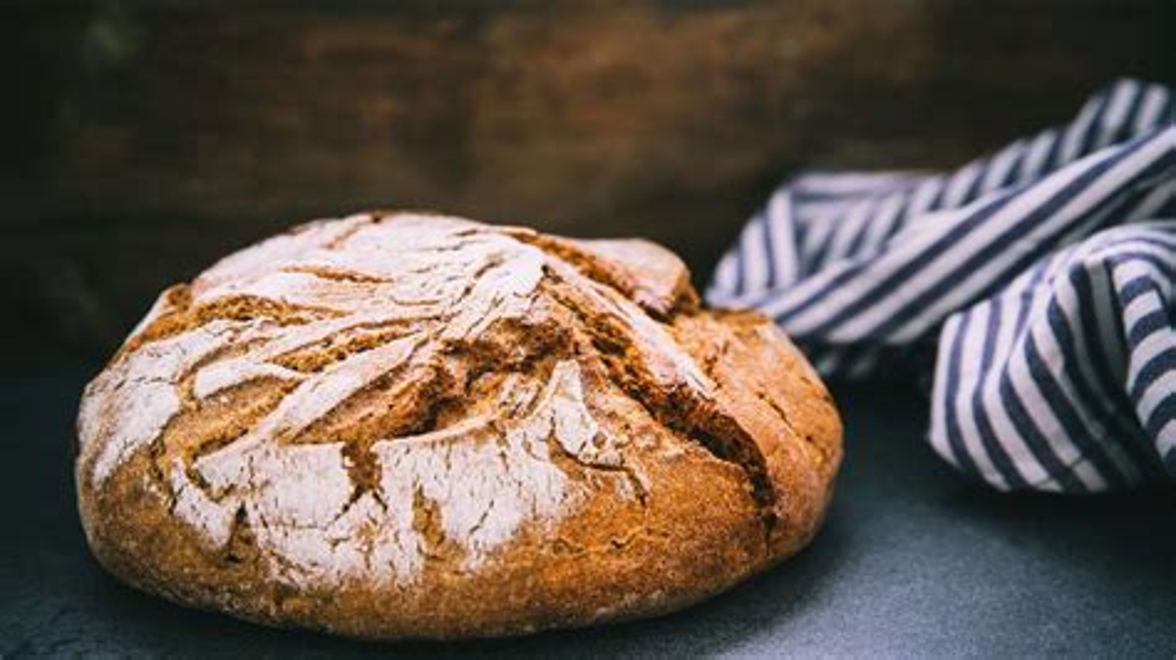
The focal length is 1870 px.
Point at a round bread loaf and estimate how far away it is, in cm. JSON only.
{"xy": [450, 437], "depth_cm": 56.6}
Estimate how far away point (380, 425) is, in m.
0.571
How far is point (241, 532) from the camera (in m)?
0.568
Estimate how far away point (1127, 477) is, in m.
0.676
